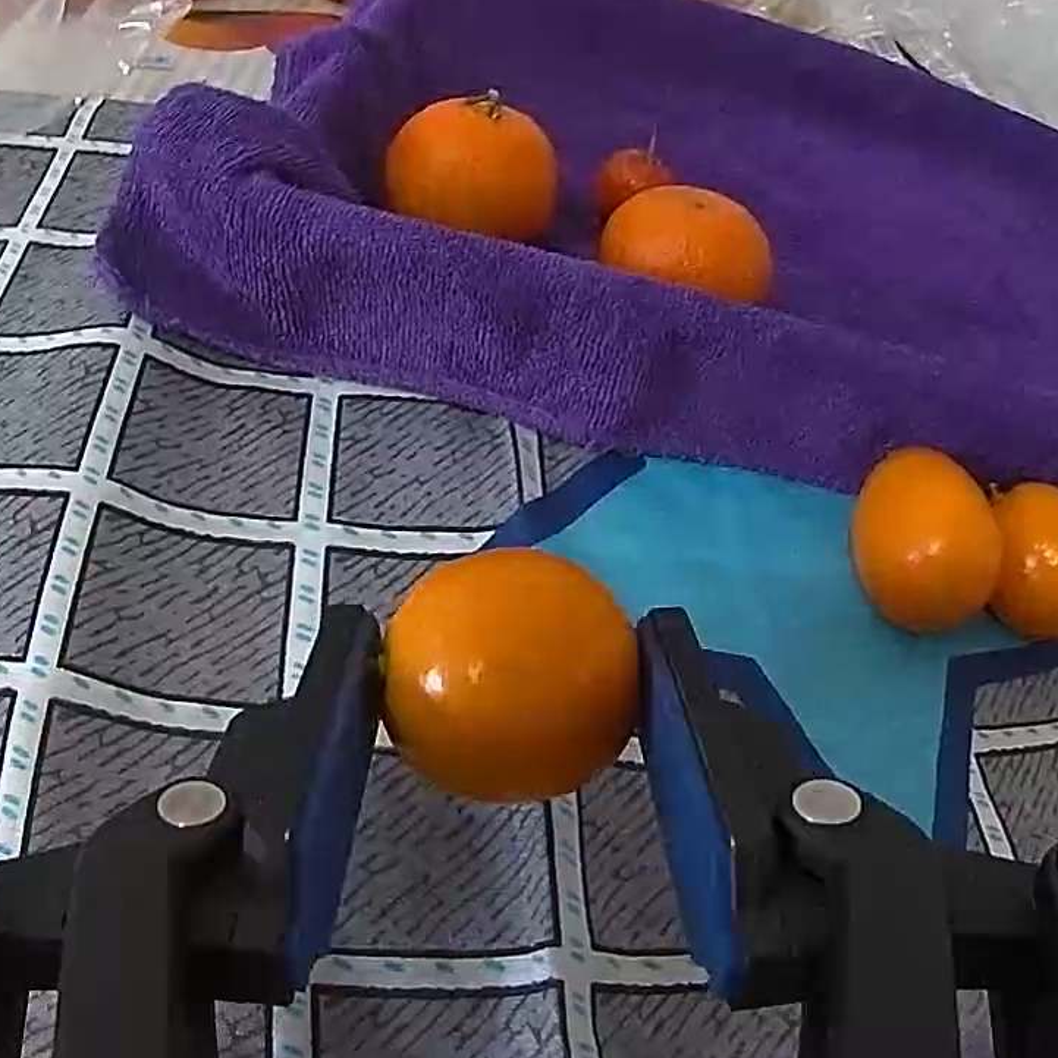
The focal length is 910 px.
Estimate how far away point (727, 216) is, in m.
0.206
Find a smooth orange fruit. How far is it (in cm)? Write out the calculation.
Pixel: (511, 674)
Endpoints: (384, 684), (639, 668)
Size in the image = √((639 - 384)² + (684 - 668)²) = 256 px
True size ≈ 3.1 cm
Distance = focal length · true size / size in the image = 910 · 3.1 / 256 = 11.0 cm
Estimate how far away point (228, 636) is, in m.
0.141
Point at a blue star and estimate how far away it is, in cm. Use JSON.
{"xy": [754, 571], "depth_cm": 17.4}
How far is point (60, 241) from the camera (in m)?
0.203
